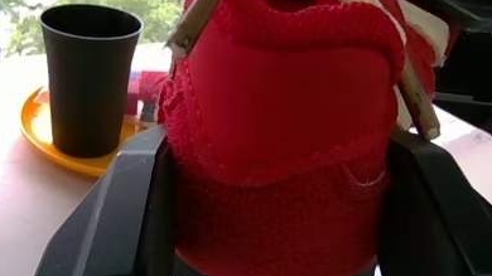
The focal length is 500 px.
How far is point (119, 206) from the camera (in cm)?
7.1
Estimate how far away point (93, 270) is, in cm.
6.2
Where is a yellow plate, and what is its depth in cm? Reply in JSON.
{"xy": [35, 122], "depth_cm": 43.8}
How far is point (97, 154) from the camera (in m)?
0.409
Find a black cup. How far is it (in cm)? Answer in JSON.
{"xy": [90, 40], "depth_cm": 35.5}
